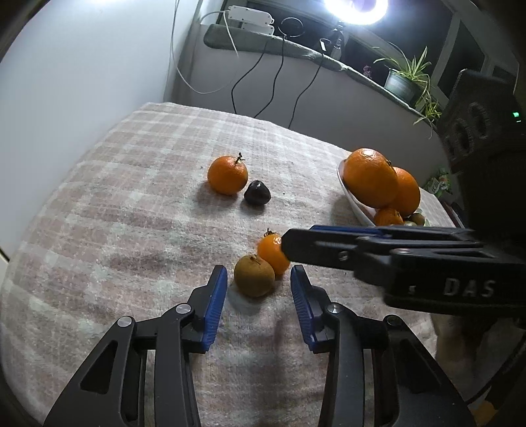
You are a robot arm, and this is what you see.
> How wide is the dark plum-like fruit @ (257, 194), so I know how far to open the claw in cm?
2.4 cm
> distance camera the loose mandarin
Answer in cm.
17.0 cm
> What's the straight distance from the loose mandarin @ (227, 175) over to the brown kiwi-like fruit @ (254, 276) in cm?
9.2 cm
